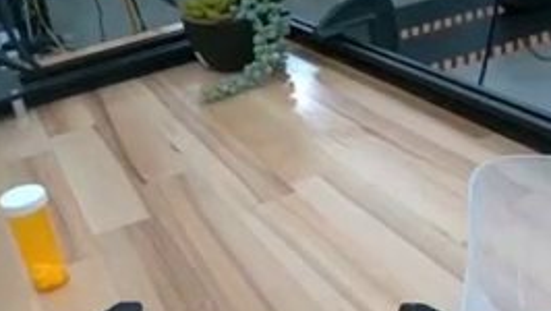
Measure the straight-line distance from the point at (315, 245) to the point at (473, 9).
(A) 771.8 centimetres (B) 359.7 centimetres
Answer:
B
Between the point at (67, 198) and the point at (473, 9), how much farther out is the latter?
(A) 324.9 centimetres (B) 218.9 centimetres
Answer:
A
Which of the two, the point at (388, 34) or the point at (315, 245), is further from the camera?
(A) the point at (388, 34) (B) the point at (315, 245)
Answer:
A
Which is farther from the spot the photo was taken from, the point at (79, 112) or the point at (135, 251)?
(A) the point at (135, 251) (B) the point at (79, 112)
Answer:
B
